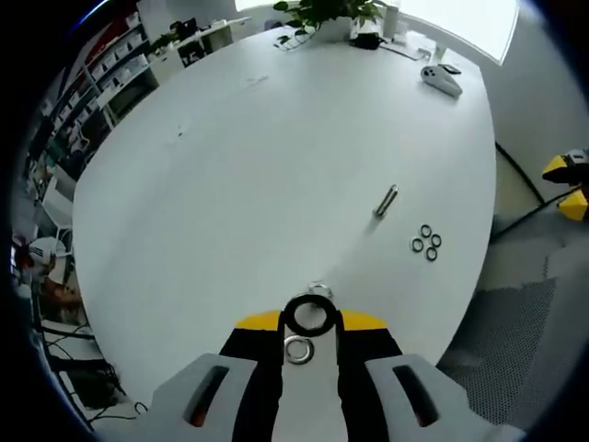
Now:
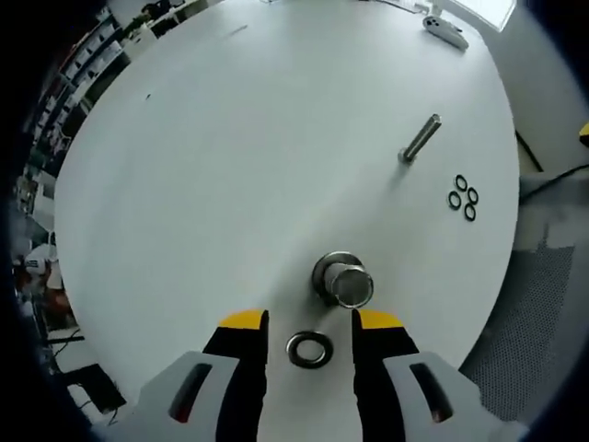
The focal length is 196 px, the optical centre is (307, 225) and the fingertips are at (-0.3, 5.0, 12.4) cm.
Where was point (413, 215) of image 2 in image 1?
[380, 256]
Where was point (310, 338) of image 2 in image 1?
[299, 339]
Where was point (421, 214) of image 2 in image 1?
[386, 256]
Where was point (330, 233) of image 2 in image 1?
[316, 268]
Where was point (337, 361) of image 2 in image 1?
[320, 361]
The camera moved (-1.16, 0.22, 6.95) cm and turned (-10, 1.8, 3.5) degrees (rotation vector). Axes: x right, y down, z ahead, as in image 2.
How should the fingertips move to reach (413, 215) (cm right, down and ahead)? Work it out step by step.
In image 1: (380, 256)
Lens distortion: too large to triangulate
Depth ≈ 14.9 cm
Right of the camera ≈ 9.1 cm
Down from the camera ≈ -0.9 cm
From the fingertips = (right, down, depth) - fingertips = (9.1, -0.9, 14.9) - (-0.3, 5.0, 12.4) = (9.4, -5.9, 2.5) cm
Is that point where the fingertips would close? no
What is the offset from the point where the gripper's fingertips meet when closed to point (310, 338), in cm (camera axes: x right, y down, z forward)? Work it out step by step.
In image 1: (299, 339)
Lens distortion: too large to triangulate
Depth ≈ 13.5 cm
Right of the camera ≈ 0.2 cm
Down from the camera ≈ 8.9 cm
From the fingertips = (right, down, depth) - fingertips = (0.2, 8.9, 13.5) - (-0.3, 5.0, 12.4) = (0.5, 3.9, 1.1) cm
Is that point where the fingertips would close? no
